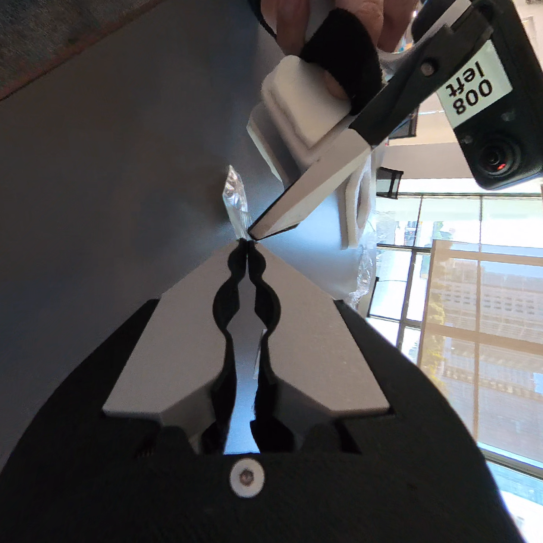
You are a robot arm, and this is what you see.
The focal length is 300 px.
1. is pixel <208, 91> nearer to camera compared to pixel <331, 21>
No
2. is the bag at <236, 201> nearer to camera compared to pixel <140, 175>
No
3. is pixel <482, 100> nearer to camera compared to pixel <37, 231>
No
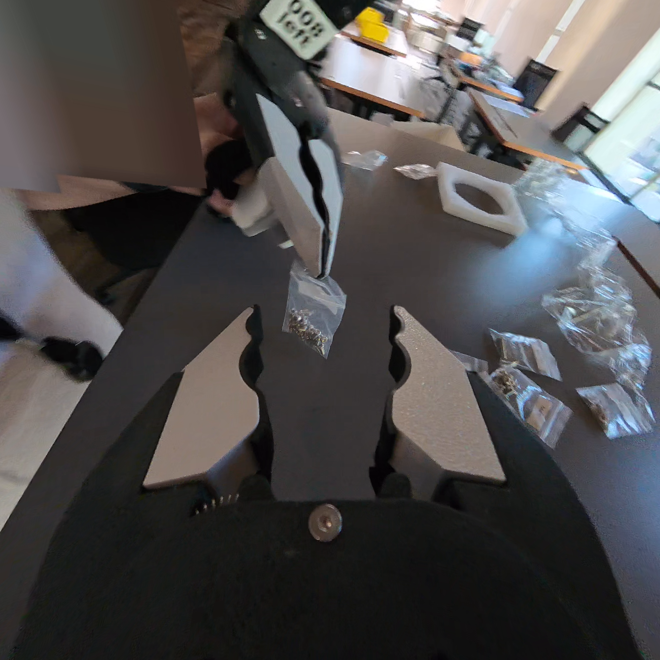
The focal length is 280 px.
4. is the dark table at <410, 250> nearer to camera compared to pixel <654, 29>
Yes
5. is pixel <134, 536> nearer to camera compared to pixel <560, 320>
Yes
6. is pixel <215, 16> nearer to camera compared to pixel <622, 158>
No
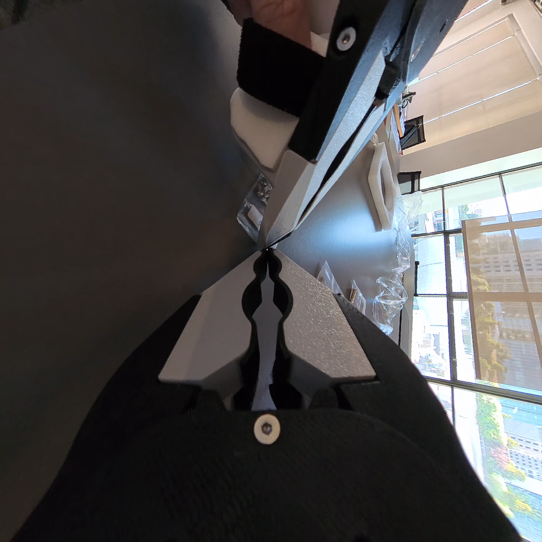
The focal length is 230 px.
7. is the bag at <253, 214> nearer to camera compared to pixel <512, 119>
Yes
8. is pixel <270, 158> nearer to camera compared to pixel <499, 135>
Yes
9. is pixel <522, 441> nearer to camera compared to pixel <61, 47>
No
